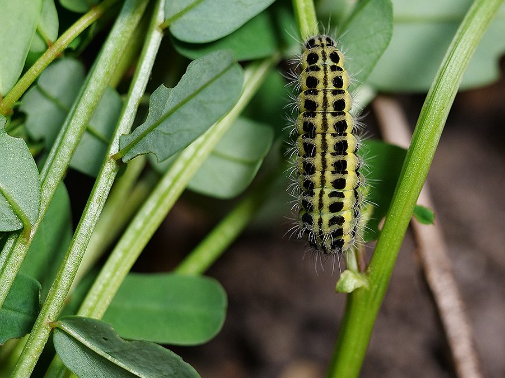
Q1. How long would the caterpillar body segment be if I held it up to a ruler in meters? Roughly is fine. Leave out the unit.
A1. 0.02

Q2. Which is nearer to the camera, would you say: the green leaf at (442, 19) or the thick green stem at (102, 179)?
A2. thick green stem

